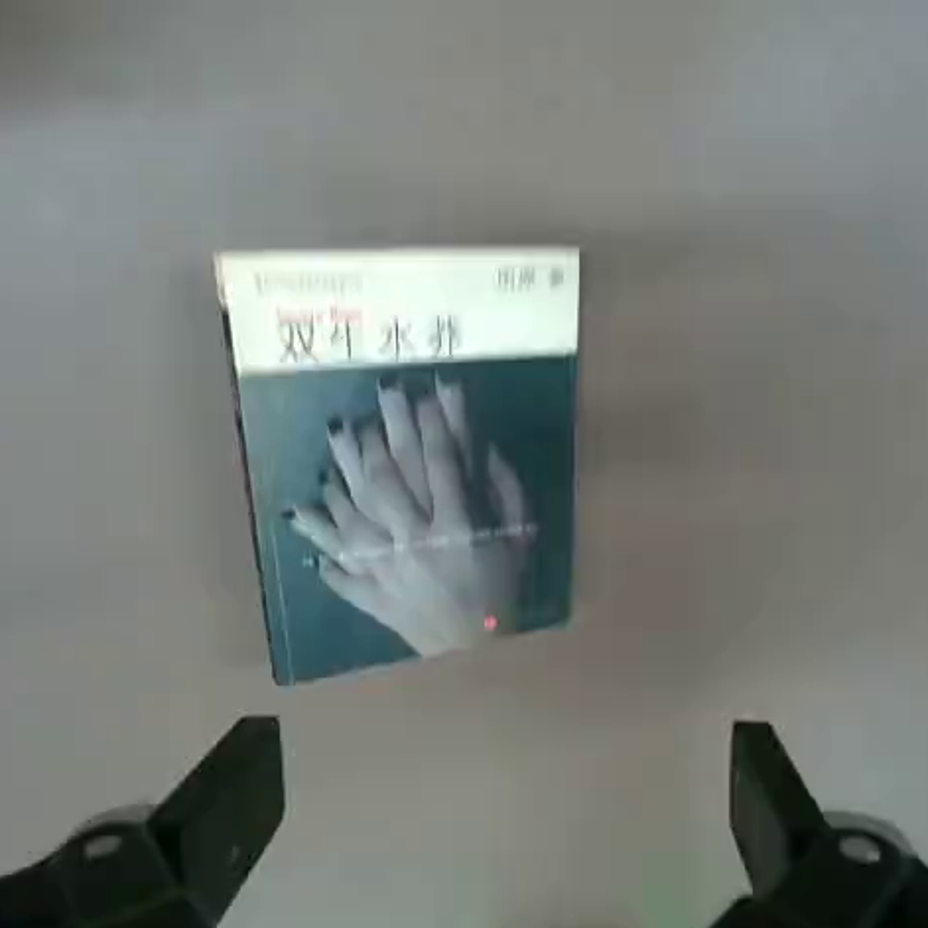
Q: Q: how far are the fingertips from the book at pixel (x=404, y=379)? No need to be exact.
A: The book at pixel (x=404, y=379) sits 9 inches from the gripper's fingertips.
